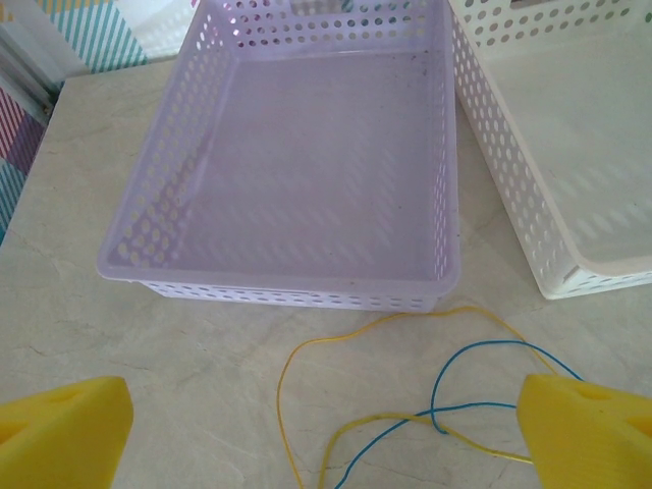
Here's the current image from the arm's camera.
What up/down adjustment of the end effector, in its own frame, centers it on the white basket at (553, 73)? up by 5.3 cm
Which side would I find the white basket at (553, 73) on relative to my fingers, left or right? right
Test item: indicate whether the lilac basket at (292, 182) is located left or right of the gripper. left
